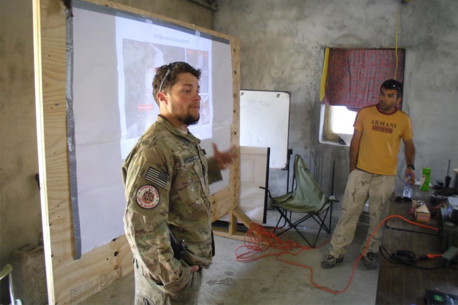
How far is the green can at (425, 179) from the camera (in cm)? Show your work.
Opposite edges: (427, 167), (424, 191)
True size ≈ 19.9 cm
Apparent size = sqrt((427 - 424)^2 + (191 - 167)^2) = 24 px
Focal length ≈ 340 px
Distance from the camera = focal length * true size / apparent size = 340 * 19.9 / 24 = 281.9 cm
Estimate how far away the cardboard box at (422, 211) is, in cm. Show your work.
Opposite edges: (421, 200), (421, 222)
True size ≈ 12.4 cm
Apparent size = 222 - 200 = 22 px
Distance from the camera = focal length * true size / apparent size = 340 * 12.4 / 22 = 191.6 cm
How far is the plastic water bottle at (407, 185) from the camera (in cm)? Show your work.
Opposite edges: (408, 175), (404, 197)
True size ≈ 17.7 cm
Apparent size = sqrt((408 - 404)^2 + (197 - 175)^2) = 22 px
Distance from the camera = focal length * true size / apparent size = 340 * 17.7 / 22 = 273.5 cm
